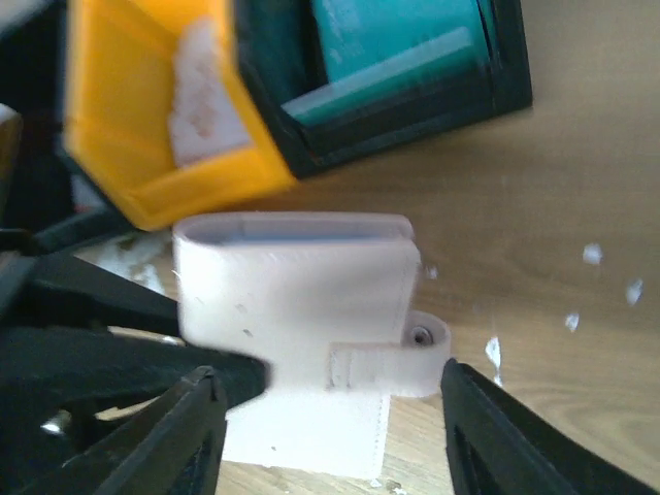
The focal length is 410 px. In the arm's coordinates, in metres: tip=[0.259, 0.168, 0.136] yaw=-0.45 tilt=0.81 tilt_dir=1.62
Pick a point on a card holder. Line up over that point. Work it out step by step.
Card holder: pixel (305, 293)
Spot straight below the gripper: (399, 373)
Offset right in the picture ≈ -0.017 m
Offset up in the picture ≈ 0.025 m
Picture right, in the arm's axes = (cos(yaw), sin(yaw)) = (cos(-0.45), sin(-0.45)) = (0.900, -0.435)
Picture up, in the arm's axes = (-sin(yaw), cos(yaw)) = (0.435, 0.900)
Move = offset right · picture right + offset up · picture up = -0.017 · (0.900, -0.435) + 0.025 · (0.435, 0.900) = (-0.004, 0.030) m
Goal = tip + move = (0.259, 0.168) + (-0.004, 0.030) = (0.255, 0.198) m
Distance to move = √((-0.004)² + 0.030²) = 0.030 m
Lined up before moving (within 0.02 m)? 0.030 ≥ 0.02, so no
